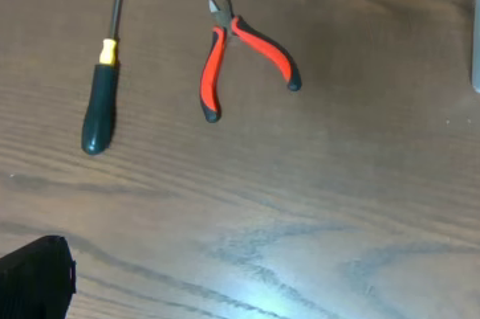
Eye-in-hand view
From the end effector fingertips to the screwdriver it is 0.303 m.
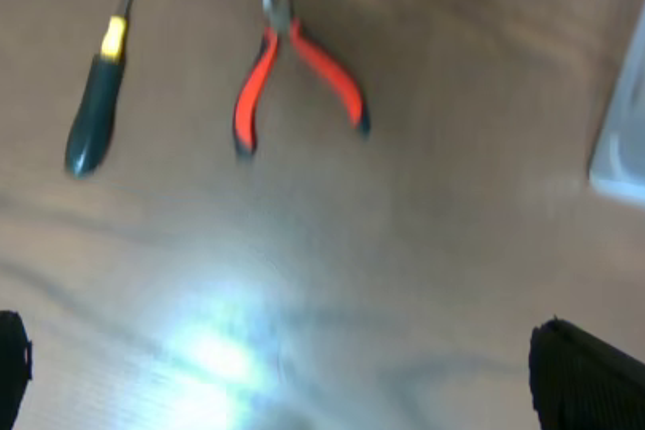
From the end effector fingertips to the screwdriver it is 0.256 m.
